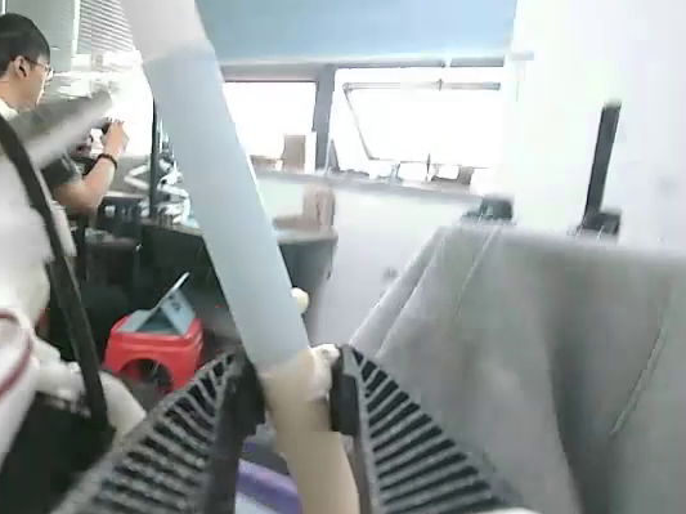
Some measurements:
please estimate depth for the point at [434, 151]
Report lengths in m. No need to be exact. ~2.51m
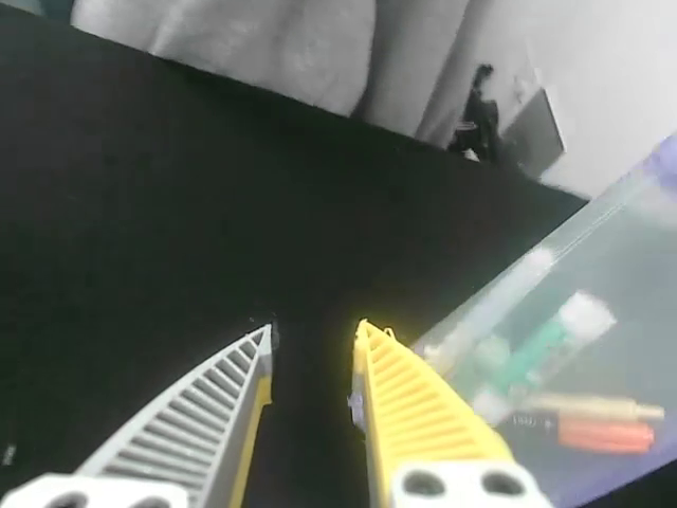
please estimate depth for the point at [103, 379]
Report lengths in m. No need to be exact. ~0.26m
